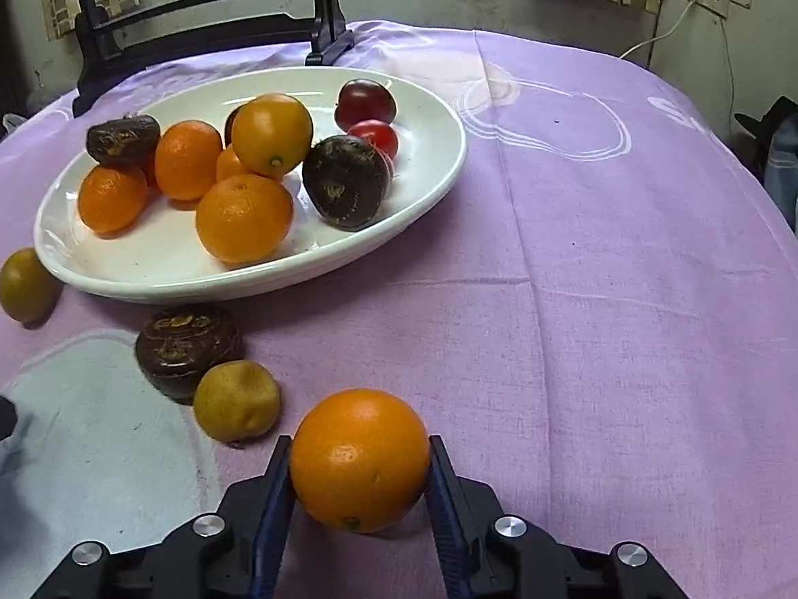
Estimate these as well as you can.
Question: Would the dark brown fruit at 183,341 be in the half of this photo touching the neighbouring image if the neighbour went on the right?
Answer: No.

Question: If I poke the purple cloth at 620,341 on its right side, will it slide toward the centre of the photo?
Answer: Yes.

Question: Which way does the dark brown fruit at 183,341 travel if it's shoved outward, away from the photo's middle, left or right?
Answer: Left.

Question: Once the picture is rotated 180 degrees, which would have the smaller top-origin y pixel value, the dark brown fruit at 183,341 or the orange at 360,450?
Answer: The orange.

